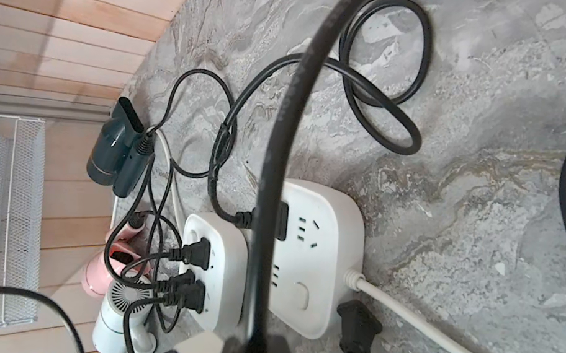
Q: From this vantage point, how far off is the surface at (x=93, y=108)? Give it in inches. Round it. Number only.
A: 35
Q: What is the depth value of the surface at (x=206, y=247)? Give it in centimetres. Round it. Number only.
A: 43
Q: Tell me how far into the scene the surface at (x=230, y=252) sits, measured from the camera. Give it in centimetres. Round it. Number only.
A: 41
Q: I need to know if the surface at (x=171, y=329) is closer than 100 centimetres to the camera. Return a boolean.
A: true
